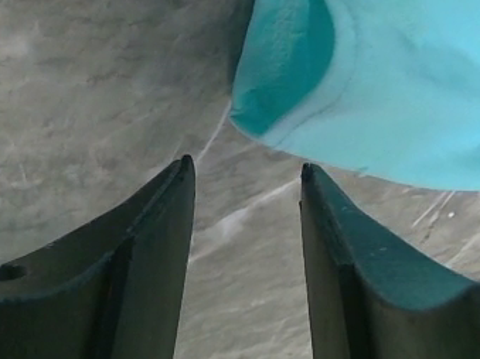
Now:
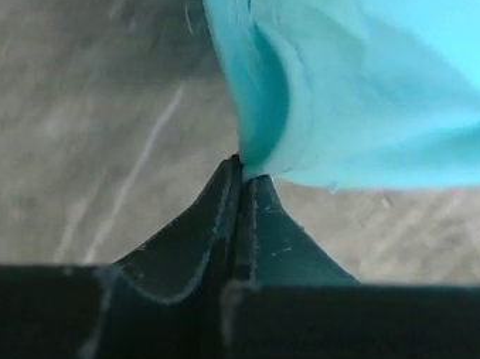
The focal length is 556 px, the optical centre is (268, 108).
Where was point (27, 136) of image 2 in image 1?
[117, 92]
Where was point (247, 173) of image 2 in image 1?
on the gripper
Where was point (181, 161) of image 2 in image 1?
[253, 138]
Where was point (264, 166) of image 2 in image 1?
moved
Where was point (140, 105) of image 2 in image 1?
[219, 73]
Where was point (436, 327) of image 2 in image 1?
on the gripper
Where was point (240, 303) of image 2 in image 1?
on the gripper
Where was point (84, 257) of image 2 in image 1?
hidden
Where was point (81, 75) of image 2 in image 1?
[169, 36]
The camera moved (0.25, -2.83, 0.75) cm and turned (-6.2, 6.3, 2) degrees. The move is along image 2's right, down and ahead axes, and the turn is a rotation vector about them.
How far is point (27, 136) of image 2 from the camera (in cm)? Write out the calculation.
Match in image 1: (117, 92)
Lens distortion: small
Corrected for the turn = (117, 92) rotated by (6.2, -6.3, -2) degrees = (46, 36)
Parallax in y = 36 − 136 = -100 px
Pixels from centre = 36 − 108 = -72 px
Depth = (focal length × move down − pixels from centre × move ahead) / parallax = (556 × (-2.83) − (-72) × 0.75) / (-100) = (-1573.48 − (-54)) / (-100) = -1519.48 / (-100) = 15.2 cm
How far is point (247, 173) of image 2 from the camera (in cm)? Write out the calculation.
Match in image 1: it moves with the camera, so can't triangulate
Estimated depth ≈ 13.4 cm
